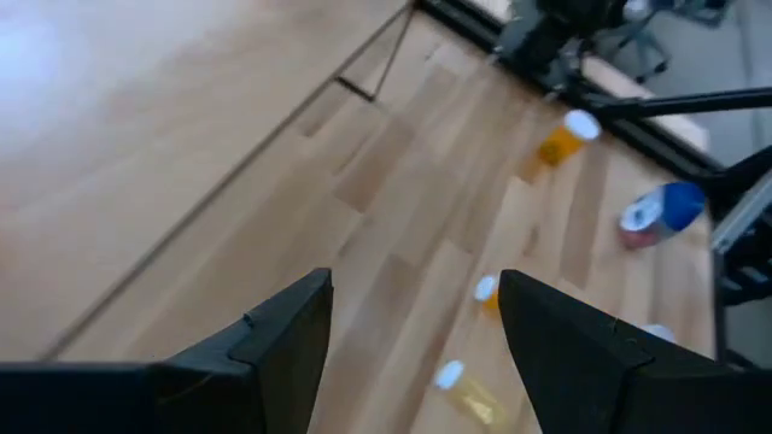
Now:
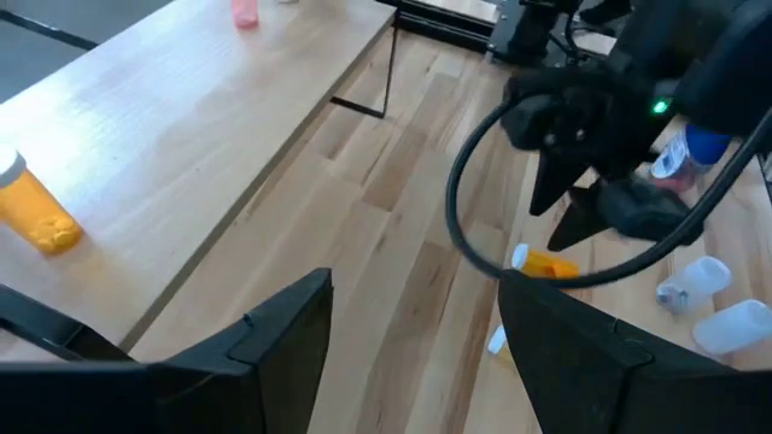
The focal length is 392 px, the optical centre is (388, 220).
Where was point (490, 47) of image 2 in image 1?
[496, 50]
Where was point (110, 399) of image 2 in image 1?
on the gripper
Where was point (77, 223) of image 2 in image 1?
out of view
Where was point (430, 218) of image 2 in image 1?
[402, 228]
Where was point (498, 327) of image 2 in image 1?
[450, 361]
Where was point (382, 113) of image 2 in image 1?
[373, 96]
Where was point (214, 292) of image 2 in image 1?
[146, 273]
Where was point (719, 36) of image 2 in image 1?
moved
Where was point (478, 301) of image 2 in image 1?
[434, 329]
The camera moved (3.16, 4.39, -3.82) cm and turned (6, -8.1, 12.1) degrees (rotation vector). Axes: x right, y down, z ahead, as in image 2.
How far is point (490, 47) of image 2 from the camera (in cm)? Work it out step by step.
In image 1: (496, 50)
Lens distortion: small
With the camera's turn undone = (496, 50) rotated by (-6, 8.1, -12.1) degrees = (517, 66)
Shift in x = 517 - 490 = 27 px
Pixels from centre = 517 - 388 = 129 px
Depth = (focal length · move right - pixels from centre · move ahead) / shift = (392 · 3.16 - 129 · (-3.82)) / 27 = (1238.72 - (-492.78)) / 27 = 1731.5 / 27 = 64.1 cm
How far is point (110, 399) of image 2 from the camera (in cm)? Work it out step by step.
In image 1: it moves with the camera, so can't triangulate
Estimated depth ≈ 3.4 cm
